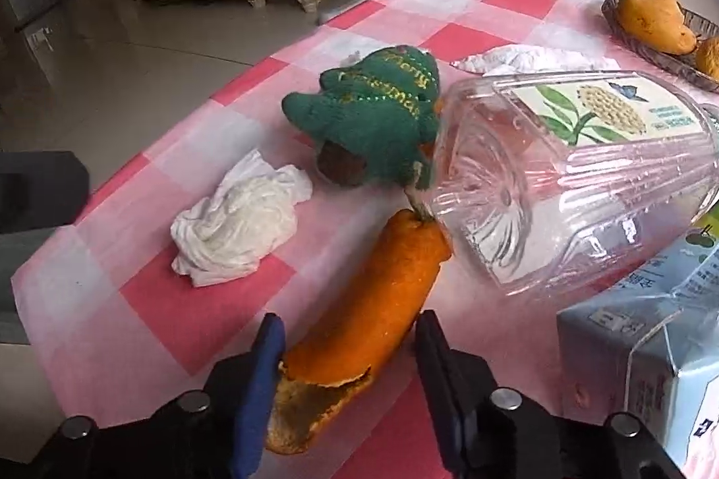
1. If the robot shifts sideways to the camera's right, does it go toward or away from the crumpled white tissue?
Away from
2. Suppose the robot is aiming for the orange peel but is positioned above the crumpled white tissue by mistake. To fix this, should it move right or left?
Right
